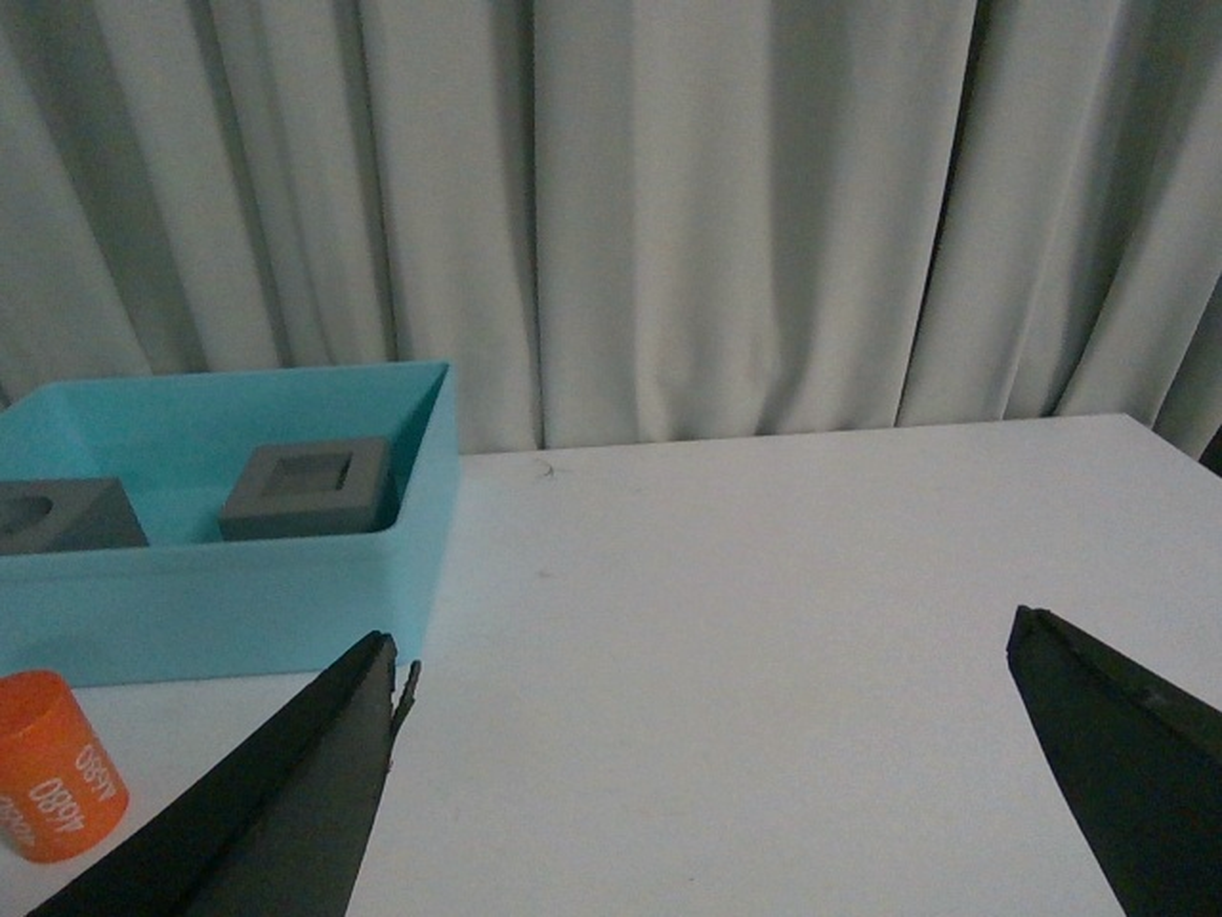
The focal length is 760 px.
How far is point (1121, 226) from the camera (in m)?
0.615
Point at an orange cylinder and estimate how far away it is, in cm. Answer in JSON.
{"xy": [62, 788], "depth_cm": 34.0}
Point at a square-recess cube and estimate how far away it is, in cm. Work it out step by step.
Position in the image: (298, 488)
Endpoints: (229, 495), (389, 483)
Apparent size = √((389 − 229)² + (495 − 483)²) = 160 px
True size ≈ 9.6 cm
Distance = focal length × true size ÷ apparent size = 760 × 9.6 ÷ 160 = 45.6 cm
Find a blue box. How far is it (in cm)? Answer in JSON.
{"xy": [100, 631], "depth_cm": 41.8}
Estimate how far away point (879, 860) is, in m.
0.349
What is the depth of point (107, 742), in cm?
41.5
